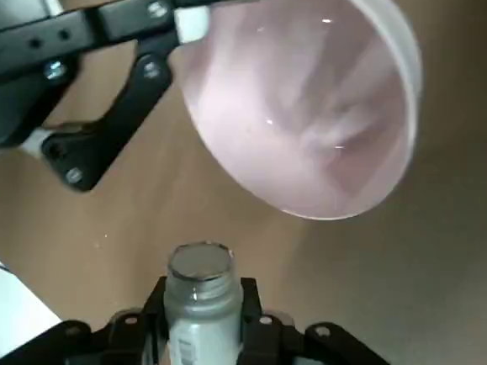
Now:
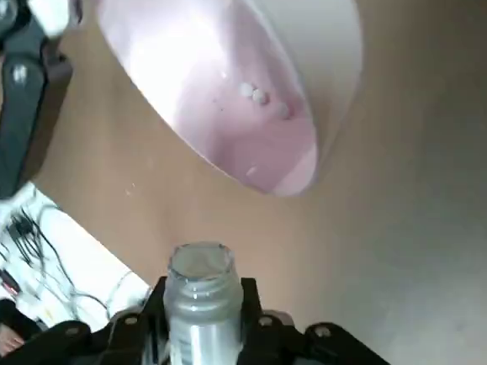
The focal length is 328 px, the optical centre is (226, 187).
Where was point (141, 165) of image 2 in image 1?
[118, 214]
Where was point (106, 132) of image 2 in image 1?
hidden
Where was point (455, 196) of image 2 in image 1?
[446, 239]
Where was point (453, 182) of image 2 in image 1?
[443, 225]
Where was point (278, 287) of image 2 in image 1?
hidden
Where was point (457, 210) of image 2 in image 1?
[448, 254]
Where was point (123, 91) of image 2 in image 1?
hidden
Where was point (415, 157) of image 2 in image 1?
[407, 202]
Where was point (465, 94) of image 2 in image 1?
[447, 145]
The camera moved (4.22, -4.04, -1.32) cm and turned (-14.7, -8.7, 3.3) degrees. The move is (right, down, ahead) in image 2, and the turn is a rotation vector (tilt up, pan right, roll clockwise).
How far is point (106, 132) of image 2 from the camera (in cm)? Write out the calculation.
Match in image 1: hidden, so can't triangulate
Estimated depth ≈ 48.8 cm
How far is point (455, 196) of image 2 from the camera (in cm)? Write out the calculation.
Match in image 1: (446, 239)
Lens distortion: small
Corrected for the turn = (446, 239) rotated by (14.7, 8.7, -3.3) degrees = (527, 139)
Shift in x = 527 - 455 = 72 px
Pixels from centre = 527 - 226 = 301 px
Depth = (focal length * move right - pixels from centre * move ahead) / shift = (328 * 4.22 - 301 * (-1.32)) / 72 = (1384.16 - (-397.32)) / 72 = 1781.48 / 72 = 24.7 cm
